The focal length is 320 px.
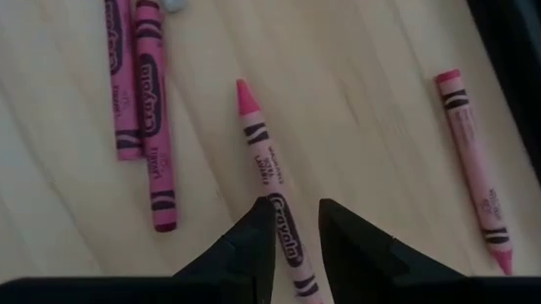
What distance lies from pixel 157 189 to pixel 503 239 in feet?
0.471

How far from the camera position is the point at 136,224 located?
4.60 inches

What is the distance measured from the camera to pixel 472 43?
5.52 inches

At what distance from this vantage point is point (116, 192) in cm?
11.6

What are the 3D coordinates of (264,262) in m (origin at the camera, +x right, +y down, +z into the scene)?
(-0.001, 0.027, 0.076)

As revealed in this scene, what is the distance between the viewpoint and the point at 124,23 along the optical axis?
0.113 metres

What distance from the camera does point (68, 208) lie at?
0.114m

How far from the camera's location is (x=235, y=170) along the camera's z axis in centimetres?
12.3

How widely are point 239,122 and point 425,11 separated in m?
0.093

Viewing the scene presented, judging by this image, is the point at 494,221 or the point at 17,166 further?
the point at 494,221

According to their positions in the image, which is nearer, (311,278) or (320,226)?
(320,226)

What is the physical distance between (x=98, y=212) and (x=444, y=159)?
5.51 inches

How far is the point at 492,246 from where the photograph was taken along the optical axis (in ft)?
0.445

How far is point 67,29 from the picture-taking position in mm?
116

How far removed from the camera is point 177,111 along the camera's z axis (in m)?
0.120

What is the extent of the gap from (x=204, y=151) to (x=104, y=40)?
0.055 meters

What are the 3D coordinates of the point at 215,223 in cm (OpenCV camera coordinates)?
(-2.1, 2.7, 12.1)

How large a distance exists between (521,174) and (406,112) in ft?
0.202

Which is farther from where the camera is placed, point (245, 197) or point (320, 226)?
point (245, 197)

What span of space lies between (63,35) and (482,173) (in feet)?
0.573

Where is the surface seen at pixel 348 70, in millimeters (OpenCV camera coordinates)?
(32, -33, 131)
